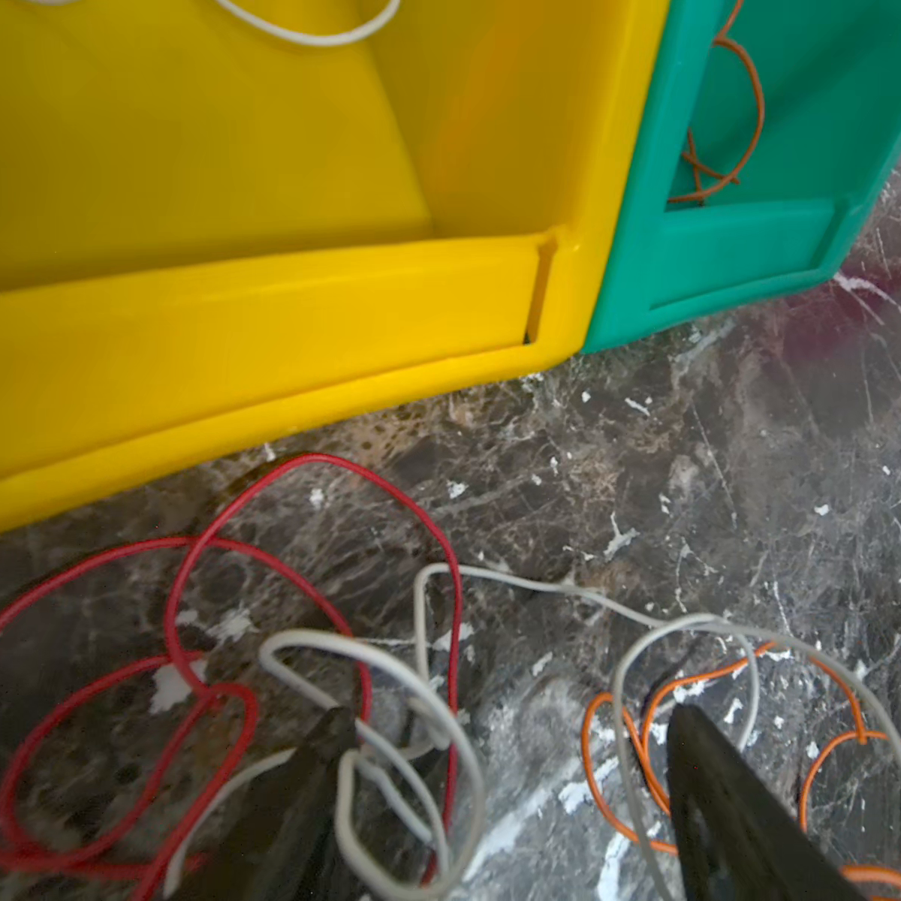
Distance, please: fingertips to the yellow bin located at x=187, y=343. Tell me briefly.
Right now, the yellow bin located at x=187, y=343 is 82 mm from the gripper tips.
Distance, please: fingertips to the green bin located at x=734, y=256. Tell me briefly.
Right now, the green bin located at x=734, y=256 is 125 mm from the gripper tips.
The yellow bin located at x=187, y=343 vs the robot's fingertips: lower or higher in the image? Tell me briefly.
In the image, the yellow bin located at x=187, y=343 appears higher than the robot's fingertips.
